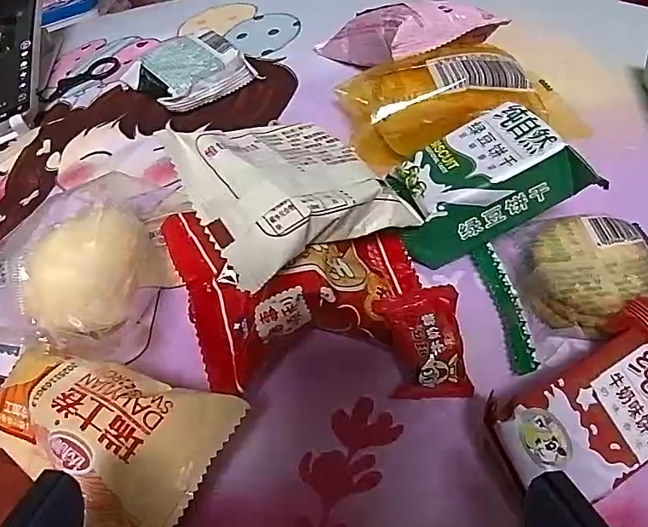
| more remote of the red packet seen at [312, 312] and the beige packet seen at [124, 448] | The red packet. |
| camera-to-red-and-white milk biscuit packet seen at [610, 414] distance | 13.7 centimetres. |
| closer to camera (the round pastry seen at [82, 277] vs the surface at [456, 8]) | The round pastry seen at [82, 277]. |
| measured depth of the surface at [83, 309] | 16.6 centimetres. |
| lens-to-surface at [425, 25] distance | 23.3 centimetres. |
| the green biscuit packet seen at [490, 175] z-depth | 18.0 centimetres. |
